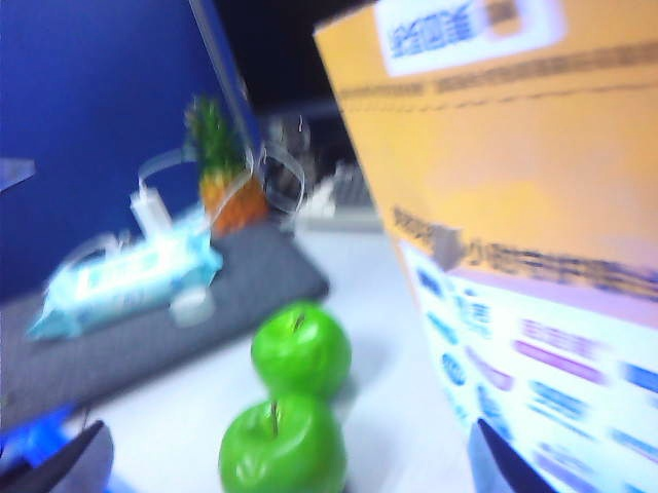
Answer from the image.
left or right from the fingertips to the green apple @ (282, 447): Left.
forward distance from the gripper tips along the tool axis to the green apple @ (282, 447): 11cm.
